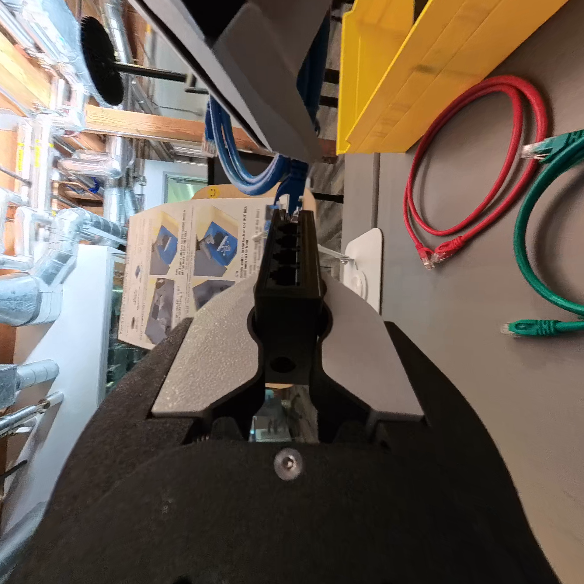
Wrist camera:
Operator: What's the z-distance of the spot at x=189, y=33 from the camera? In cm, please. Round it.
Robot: 6cm
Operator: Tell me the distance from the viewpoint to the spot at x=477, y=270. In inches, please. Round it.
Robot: 9in
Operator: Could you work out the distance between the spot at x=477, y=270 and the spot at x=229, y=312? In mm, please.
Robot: 253mm
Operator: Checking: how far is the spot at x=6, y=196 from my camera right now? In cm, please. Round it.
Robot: 208cm
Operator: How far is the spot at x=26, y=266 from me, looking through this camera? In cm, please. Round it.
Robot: 205cm
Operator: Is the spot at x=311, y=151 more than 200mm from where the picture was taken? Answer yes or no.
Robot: No
